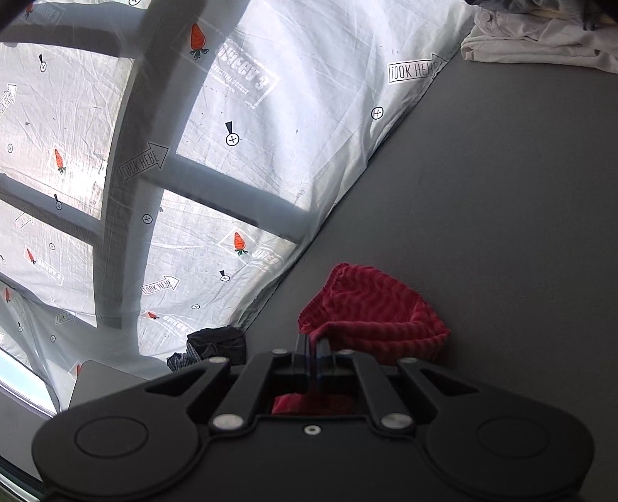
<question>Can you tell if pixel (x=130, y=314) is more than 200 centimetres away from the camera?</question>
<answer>No</answer>
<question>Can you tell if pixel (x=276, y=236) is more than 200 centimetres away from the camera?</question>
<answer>No</answer>
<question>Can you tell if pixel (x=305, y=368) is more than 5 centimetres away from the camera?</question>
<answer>Yes</answer>
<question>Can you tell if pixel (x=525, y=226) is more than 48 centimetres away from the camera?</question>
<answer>No</answer>
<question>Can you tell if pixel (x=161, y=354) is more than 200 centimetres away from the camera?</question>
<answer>No</answer>
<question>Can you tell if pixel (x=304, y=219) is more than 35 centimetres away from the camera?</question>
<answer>Yes</answer>
